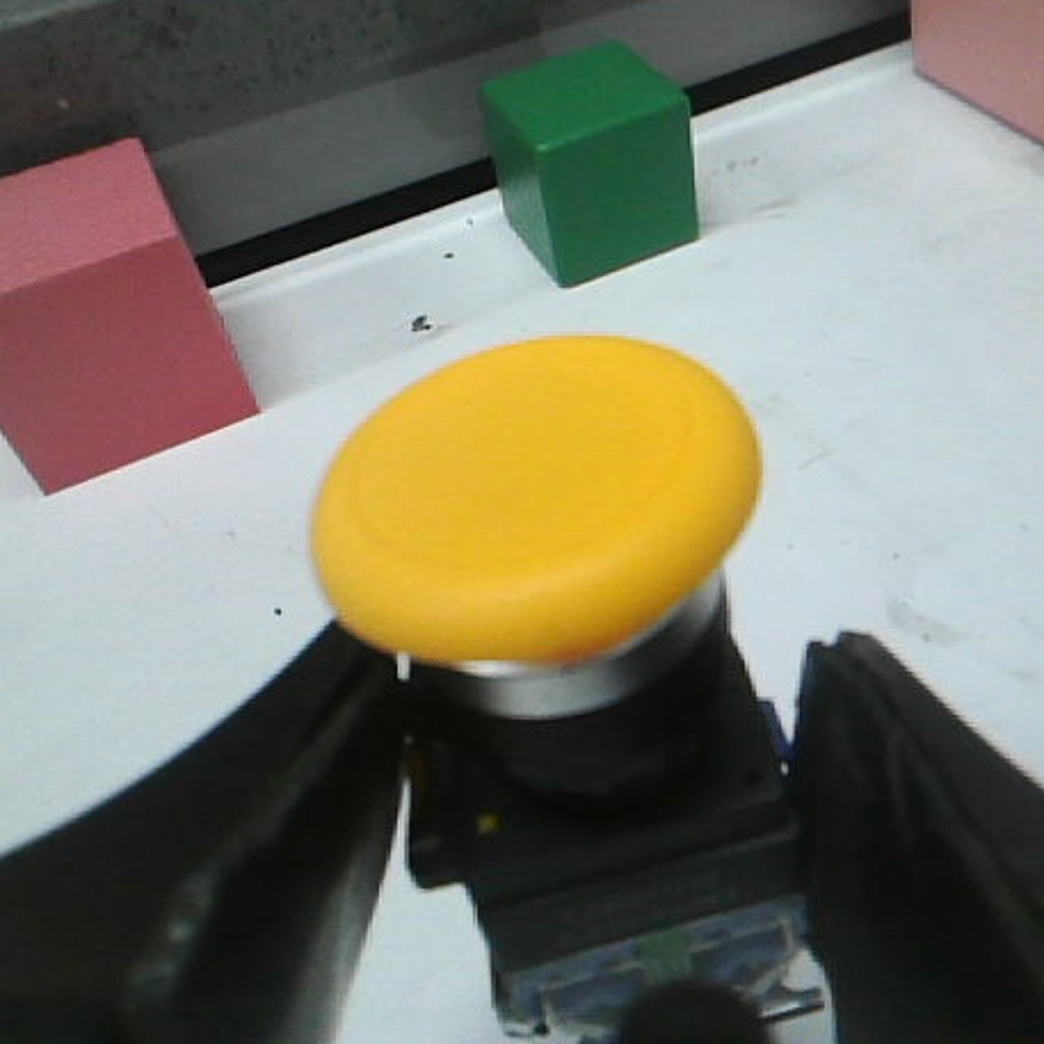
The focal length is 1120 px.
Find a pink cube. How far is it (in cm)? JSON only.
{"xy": [65, 300], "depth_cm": 27.1}
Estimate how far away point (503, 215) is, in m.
0.376
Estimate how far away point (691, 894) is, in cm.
10.8
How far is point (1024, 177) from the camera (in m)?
0.354
